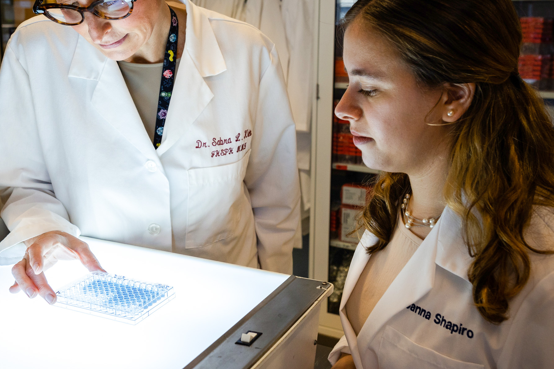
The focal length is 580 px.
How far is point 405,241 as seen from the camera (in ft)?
3.88

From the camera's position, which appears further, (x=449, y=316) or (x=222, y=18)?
(x=222, y=18)

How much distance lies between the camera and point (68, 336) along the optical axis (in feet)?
2.71

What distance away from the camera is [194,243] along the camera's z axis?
1438mm

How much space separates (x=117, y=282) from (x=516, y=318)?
63 cm

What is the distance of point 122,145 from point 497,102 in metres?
0.82

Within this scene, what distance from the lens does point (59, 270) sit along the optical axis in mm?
1049

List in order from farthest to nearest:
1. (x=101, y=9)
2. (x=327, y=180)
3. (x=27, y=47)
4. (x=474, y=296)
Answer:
(x=327, y=180) → (x=27, y=47) → (x=101, y=9) → (x=474, y=296)

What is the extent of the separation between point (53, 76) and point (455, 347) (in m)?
1.06

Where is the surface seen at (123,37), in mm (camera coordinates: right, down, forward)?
(-320, -307, 1168)

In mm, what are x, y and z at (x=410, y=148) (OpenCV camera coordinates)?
(235, -65, 1044)

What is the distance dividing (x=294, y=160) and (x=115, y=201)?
0.49 m

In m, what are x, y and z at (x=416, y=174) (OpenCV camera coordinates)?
(0.26, -0.02, 1.13)

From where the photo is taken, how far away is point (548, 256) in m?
0.88

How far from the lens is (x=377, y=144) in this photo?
1.05 metres

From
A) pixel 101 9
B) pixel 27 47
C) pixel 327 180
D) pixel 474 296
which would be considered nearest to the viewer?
pixel 474 296

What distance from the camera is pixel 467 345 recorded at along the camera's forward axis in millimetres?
948

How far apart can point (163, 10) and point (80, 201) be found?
508 millimetres

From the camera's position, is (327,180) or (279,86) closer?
(279,86)

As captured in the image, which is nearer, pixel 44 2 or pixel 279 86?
pixel 44 2

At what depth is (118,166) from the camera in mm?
1356

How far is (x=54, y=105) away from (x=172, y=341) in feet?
2.61

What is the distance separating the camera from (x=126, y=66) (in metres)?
1.38
